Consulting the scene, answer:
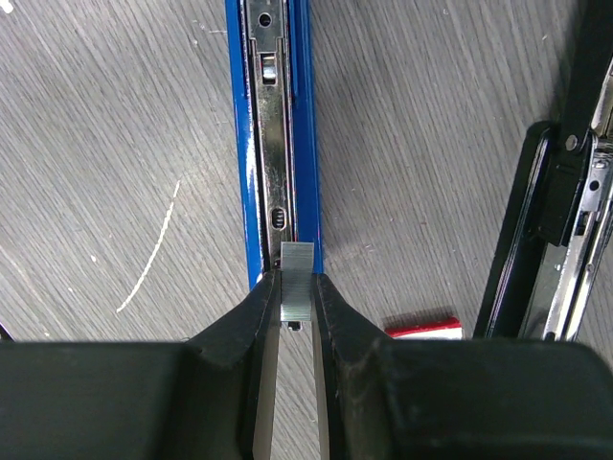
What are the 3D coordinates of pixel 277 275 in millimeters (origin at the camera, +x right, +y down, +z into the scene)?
(-9, 15, 138)

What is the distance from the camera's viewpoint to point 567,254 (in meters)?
0.15

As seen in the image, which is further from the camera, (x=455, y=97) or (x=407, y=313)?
(x=407, y=313)

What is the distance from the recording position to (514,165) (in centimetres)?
16.9

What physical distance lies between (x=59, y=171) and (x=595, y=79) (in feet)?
0.73

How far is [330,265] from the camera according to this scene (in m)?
0.19

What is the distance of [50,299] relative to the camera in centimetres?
19.2

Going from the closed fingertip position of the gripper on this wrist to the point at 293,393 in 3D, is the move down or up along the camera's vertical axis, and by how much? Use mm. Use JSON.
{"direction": "down", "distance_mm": 73}

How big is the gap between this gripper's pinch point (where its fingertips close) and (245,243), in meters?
0.04

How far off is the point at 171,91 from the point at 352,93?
0.251 feet

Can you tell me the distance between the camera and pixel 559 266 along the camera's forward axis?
6.18 inches

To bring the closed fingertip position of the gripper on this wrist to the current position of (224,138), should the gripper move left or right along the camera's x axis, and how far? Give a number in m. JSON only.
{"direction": "left", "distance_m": 0.032}

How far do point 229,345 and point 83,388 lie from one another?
0.04 meters

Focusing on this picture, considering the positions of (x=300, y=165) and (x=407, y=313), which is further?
(x=407, y=313)

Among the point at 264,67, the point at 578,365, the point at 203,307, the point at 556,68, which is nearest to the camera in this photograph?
the point at 578,365

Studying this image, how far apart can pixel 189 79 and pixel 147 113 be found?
24 millimetres

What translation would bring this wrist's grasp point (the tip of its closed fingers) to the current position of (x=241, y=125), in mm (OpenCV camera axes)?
(-21, -61, 0)

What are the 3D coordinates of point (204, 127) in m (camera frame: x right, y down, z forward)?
(-0.042, -0.046, 0.163)

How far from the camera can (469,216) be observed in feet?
0.58

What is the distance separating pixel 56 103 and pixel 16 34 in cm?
2.8

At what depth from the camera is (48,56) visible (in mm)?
153

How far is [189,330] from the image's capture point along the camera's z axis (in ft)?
0.65

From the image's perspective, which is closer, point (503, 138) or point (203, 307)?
point (503, 138)

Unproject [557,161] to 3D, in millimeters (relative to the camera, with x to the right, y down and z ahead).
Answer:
(105, -30, 152)

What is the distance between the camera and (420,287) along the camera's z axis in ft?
0.62

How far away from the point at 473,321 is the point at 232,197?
14.0cm

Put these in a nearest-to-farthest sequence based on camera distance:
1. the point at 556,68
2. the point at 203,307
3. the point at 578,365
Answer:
the point at 578,365 → the point at 556,68 → the point at 203,307
